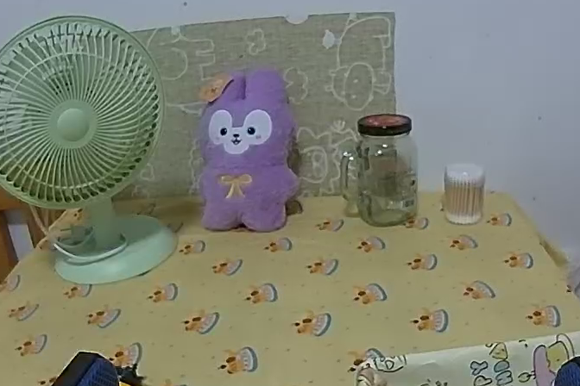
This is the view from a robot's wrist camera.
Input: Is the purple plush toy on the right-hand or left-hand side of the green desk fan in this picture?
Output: right
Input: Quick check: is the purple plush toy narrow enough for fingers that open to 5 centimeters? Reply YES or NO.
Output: NO
